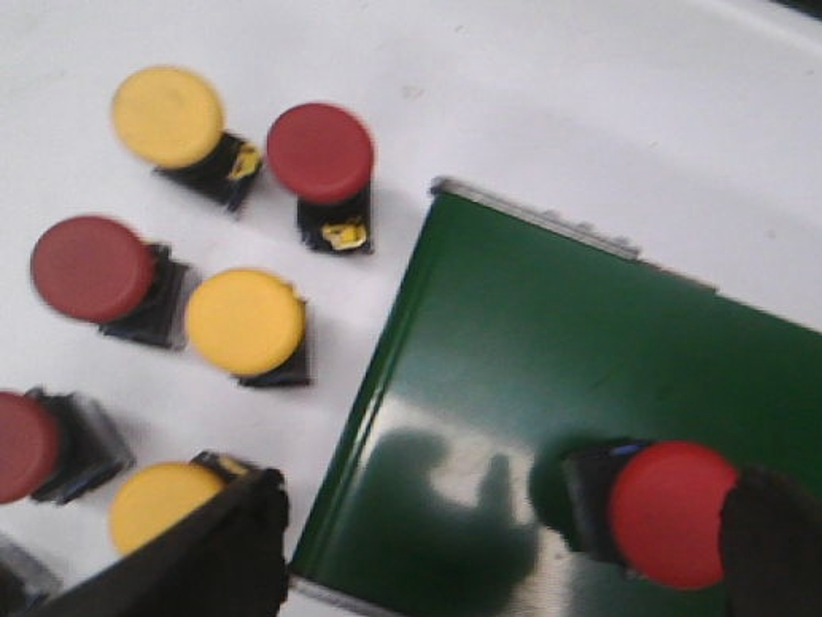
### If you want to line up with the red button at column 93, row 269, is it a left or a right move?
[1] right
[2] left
[2]

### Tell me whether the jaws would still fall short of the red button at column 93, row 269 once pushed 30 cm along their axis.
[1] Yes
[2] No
[2]

